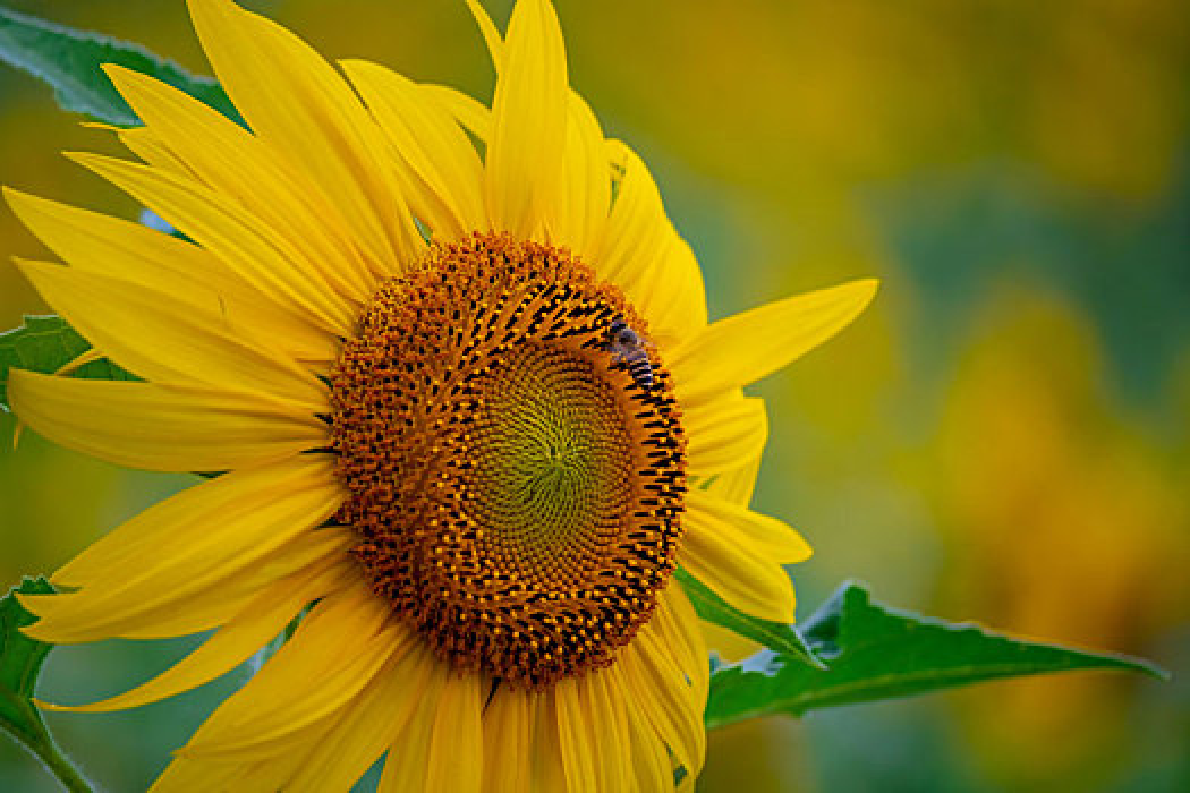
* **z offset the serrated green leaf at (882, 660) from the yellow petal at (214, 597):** 3.4 inches.
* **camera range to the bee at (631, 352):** 13.8 inches.
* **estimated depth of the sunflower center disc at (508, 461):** 13.1 inches.
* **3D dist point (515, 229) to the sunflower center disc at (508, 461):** 1.8 inches.
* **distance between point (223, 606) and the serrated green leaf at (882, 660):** 5.7 inches.
